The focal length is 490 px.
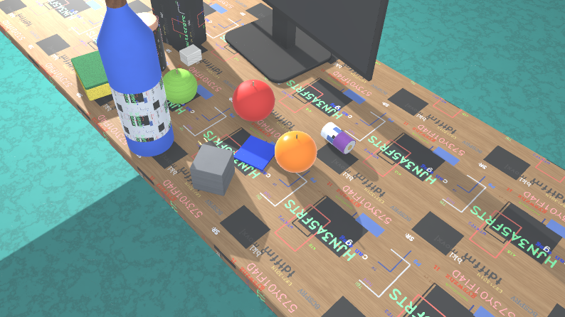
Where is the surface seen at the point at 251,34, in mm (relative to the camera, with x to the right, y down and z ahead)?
(-73, -293, 1148)

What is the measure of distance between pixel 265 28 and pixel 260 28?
0.046 feet

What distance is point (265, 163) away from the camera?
897 millimetres

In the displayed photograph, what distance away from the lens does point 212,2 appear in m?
1.252

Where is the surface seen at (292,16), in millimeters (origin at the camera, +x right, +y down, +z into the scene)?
(21, -296, 1016)

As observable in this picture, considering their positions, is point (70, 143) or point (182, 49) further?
point (70, 143)

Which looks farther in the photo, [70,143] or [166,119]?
[70,143]

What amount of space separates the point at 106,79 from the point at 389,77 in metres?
0.601

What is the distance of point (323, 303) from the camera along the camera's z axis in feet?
2.393

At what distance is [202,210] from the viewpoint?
83.0cm

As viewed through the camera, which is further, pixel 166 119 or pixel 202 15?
pixel 202 15

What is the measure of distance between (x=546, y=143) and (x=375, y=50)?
1.558m

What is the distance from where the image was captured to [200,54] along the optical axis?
3.554ft

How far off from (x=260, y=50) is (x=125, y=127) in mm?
390

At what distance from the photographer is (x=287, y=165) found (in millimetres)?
852

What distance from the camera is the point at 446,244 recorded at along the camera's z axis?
0.802m

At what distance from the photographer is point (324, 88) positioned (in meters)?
1.044

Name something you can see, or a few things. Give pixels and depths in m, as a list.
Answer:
- monitor [318,12]: 0.940 m
- sponge [92,74]: 0.997 m
- block [190,55]: 1.063 m
- box [178,7]: 1.028 m
